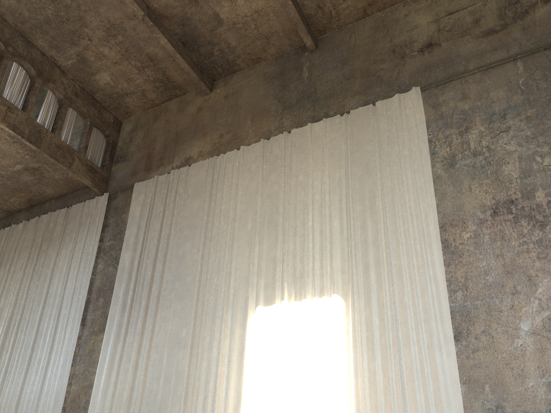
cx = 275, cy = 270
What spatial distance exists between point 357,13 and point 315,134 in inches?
134

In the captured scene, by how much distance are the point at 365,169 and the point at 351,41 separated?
399cm

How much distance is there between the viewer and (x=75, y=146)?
15.6 m

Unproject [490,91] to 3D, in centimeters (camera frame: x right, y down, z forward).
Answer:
(404, -336, 890)

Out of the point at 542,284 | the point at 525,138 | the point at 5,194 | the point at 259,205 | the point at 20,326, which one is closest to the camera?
the point at 542,284

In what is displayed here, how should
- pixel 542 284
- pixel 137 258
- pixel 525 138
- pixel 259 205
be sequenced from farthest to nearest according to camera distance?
1. pixel 137 258
2. pixel 259 205
3. pixel 525 138
4. pixel 542 284

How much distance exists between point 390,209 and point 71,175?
9694 millimetres

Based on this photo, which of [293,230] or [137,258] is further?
[137,258]

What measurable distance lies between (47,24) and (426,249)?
10.8m

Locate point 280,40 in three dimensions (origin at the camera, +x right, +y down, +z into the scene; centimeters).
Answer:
(13, -585, 1199)

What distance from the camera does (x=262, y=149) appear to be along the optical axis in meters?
11.0

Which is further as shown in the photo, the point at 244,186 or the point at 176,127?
the point at 176,127

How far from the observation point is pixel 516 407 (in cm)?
665

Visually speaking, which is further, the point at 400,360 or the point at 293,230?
the point at 293,230

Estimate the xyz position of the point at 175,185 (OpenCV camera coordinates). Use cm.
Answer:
(-255, -215, 1200)

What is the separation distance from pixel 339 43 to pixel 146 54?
5.09 m

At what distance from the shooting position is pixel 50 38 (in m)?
12.2

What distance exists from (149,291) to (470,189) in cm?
711

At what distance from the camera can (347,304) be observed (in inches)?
331

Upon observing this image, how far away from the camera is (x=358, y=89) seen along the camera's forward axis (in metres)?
10.5

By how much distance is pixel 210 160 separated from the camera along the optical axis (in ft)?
38.5

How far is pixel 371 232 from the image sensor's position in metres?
8.73

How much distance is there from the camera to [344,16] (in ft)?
37.2
